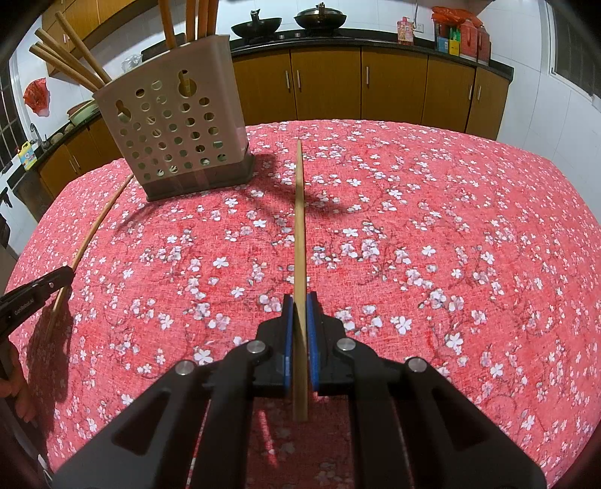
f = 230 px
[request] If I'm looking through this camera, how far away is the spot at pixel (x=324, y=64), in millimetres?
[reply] 939 millimeters
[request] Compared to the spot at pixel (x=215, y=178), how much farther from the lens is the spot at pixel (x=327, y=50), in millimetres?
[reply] 663 millimeters
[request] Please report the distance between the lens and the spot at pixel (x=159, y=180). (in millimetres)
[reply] 202 millimeters
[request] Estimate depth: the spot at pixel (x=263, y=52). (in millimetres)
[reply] 871 millimeters
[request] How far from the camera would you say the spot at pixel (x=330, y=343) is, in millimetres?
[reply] 78 millimeters
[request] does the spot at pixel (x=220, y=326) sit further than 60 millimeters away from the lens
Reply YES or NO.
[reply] YES
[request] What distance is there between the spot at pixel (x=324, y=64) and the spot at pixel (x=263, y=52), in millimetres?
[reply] 331 millimeters
